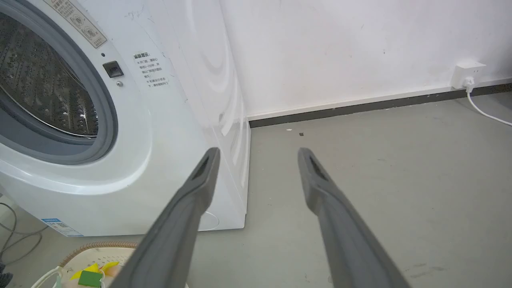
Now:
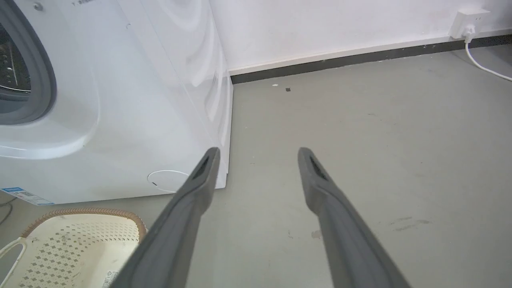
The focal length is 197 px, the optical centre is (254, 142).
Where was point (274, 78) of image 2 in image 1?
[288, 123]
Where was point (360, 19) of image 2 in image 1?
[365, 74]
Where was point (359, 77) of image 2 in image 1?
[368, 124]
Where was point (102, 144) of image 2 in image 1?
[144, 184]
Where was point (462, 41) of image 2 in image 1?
[464, 90]
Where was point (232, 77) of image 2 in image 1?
[250, 121]
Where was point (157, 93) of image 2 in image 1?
[198, 145]
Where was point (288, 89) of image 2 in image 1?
[301, 134]
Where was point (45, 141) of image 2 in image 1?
[94, 179]
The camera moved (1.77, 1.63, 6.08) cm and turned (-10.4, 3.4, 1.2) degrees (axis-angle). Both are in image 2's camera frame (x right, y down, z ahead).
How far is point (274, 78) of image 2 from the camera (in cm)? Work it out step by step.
In image 1: (288, 123)
Lens distortion: small
Without the rotation = (288, 123) rotated by (10.4, -3.4, -1.2) degrees = (276, 86)
Disparity in y = 86 − 78 = 8 px, too small to triangulate
Depth by eye ≈ 83.2 cm
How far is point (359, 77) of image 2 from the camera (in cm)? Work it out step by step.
In image 1: (368, 124)
Lens distortion: small
Without the rotation = (368, 124) rotated by (10.4, -3.4, -1.2) degrees = (356, 86)
Disparity in y = 86 − 77 = 9 px, too small to triangulate
Depth by eye ≈ 73.8 cm
